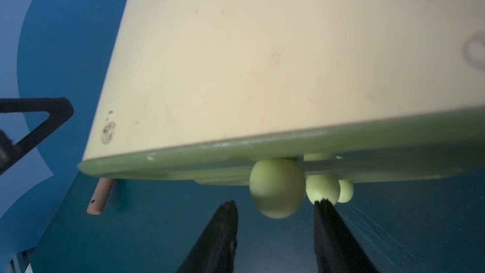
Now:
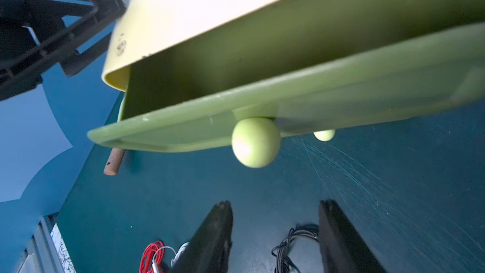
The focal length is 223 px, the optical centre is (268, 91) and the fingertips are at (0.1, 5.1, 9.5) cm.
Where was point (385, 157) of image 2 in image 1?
[408, 220]
